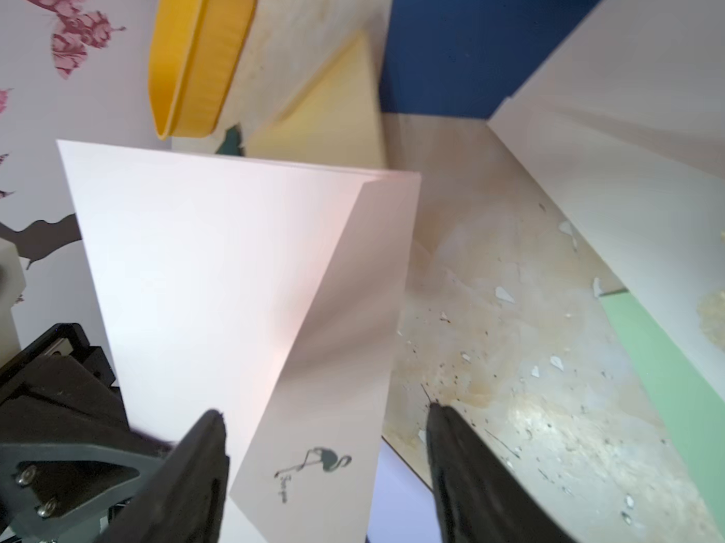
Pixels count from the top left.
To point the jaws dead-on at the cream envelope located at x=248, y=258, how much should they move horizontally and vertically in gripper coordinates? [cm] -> Left 2.5 cm, up 3.2 cm.
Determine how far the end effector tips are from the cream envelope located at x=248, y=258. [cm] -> 5.1 cm.
